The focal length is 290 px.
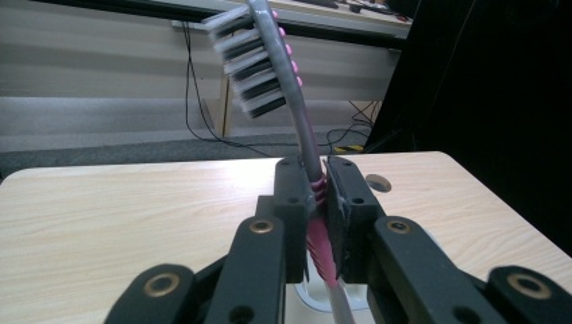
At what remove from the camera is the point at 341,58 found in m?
1.633

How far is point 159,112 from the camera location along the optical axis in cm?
155.6

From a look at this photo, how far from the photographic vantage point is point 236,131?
1756mm

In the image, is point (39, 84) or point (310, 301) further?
point (39, 84)

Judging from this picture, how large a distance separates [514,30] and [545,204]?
62.4cm

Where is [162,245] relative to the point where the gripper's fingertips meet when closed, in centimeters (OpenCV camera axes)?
(-15.6, 9.1, 23.3)

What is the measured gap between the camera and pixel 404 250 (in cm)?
6.3

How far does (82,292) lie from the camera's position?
0.944ft

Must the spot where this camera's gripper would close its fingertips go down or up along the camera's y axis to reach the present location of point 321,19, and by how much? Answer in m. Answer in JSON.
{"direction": "up", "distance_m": 0.621}

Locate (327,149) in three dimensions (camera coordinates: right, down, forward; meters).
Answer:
(0.258, -0.082, 1.852)

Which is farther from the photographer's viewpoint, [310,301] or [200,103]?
[200,103]

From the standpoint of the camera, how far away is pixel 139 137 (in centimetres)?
155.4

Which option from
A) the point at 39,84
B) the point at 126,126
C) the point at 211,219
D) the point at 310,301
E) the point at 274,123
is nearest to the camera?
the point at 310,301

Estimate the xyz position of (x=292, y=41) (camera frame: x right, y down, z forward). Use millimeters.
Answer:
(29, -608, 1469)

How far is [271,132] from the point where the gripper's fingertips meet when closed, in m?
1.746

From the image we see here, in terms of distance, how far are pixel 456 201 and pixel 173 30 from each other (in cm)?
122.3

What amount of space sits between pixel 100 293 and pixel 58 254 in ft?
0.233

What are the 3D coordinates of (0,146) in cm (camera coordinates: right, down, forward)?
(-129.7, -7.2, 132.2)

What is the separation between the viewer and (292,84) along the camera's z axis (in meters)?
0.089

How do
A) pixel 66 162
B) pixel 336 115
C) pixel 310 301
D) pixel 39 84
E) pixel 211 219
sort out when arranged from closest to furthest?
pixel 310 301 → pixel 211 219 → pixel 39 84 → pixel 66 162 → pixel 336 115

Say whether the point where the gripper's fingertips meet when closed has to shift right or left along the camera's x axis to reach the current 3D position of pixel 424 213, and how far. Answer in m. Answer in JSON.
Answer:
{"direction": "right", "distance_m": 0.220}

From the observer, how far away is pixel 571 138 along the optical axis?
0.933m

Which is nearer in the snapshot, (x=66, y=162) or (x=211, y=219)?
(x=211, y=219)

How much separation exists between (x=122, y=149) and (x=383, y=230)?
1.639m

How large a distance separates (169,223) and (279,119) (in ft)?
4.905

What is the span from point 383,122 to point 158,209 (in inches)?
55.61

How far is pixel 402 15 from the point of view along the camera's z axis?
1734 mm
